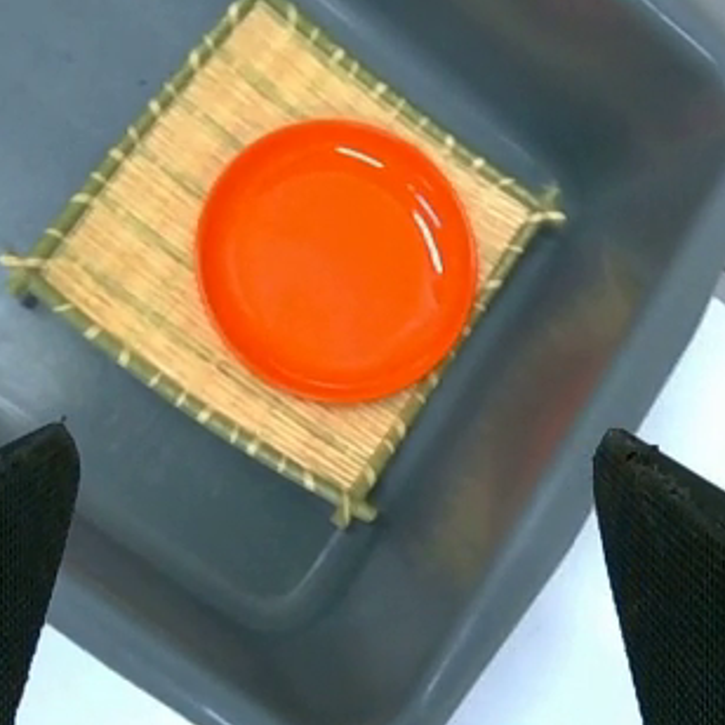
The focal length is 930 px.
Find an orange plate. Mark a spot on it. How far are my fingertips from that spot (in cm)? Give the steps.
Where the fingertips would meet: pixel (332, 444), depth ≈ 14.9 cm
Orange plate: pixel (335, 238), depth ≈ 49.6 cm
Forward = object depth - fingertip depth = 49.6 - 14.9 = 34.7 cm
Right of the fingertips ≈ -1.2 cm
Down from the fingertips ≈ -6.5 cm
Total distance = sqrt(forward^2 + right^2 + down^2) = sqrt(34.7^2 + (-1.2)^2 + (-6.5)^2) = 35.3 cm
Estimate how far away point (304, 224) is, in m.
0.49
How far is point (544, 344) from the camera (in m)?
0.47
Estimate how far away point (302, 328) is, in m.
0.48
